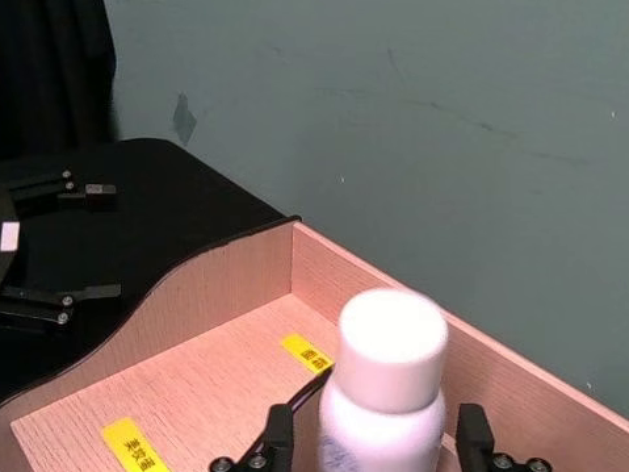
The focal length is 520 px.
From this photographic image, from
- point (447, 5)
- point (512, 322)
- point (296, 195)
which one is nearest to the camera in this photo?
point (447, 5)

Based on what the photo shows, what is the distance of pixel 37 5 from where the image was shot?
2.710 ft

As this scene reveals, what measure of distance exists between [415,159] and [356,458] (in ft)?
1.074

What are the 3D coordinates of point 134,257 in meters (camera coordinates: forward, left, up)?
(0.541, 0.183, -0.022)

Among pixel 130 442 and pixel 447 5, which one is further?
pixel 447 5

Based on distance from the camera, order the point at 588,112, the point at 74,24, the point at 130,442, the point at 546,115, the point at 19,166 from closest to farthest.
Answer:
the point at 130,442 < the point at 588,112 < the point at 546,115 < the point at 19,166 < the point at 74,24

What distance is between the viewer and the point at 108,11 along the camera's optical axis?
86.1 cm

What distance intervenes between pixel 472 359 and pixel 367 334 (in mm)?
111

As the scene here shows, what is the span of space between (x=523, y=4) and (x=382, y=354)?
0.953 feet

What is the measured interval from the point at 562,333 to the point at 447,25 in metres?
0.249

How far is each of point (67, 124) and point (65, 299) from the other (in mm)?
723

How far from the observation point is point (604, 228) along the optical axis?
1.092ft

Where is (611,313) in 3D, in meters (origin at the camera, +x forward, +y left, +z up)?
(0.345, -0.208, -0.054)

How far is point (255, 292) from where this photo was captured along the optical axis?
0.327m

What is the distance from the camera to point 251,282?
320mm

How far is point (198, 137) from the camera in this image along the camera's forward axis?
749mm

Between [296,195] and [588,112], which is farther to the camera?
[296,195]

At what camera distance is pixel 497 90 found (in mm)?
369

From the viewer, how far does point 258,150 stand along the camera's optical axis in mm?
641

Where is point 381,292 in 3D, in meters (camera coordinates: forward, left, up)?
(0.175, -0.023, -0.019)

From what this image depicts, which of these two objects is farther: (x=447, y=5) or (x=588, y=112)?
(x=447, y=5)

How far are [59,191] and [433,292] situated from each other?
1.033 feet

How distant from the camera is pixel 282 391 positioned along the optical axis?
0.898 ft
